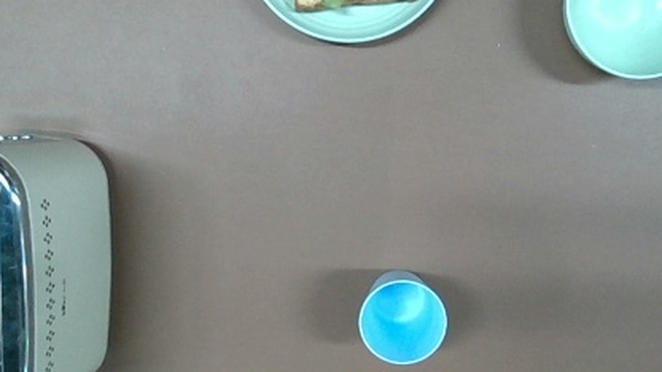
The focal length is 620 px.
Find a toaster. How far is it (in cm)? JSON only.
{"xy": [0, 215], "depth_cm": 44.7}
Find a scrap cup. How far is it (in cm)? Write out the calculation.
Position in the image: (404, 321)
Opposite edges: (372, 353), (430, 287)
Size in pixels = sqrt((430 - 372)**2 + (353 - 287)**2) = 88 px
Physical size ~ 8.2 cm
Depth = focal length * physical size / size in pixels = 620 * 8.2 / 88 = 57.8 cm
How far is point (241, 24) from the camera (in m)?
0.598
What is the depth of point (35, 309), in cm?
46.8
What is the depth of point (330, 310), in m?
0.632
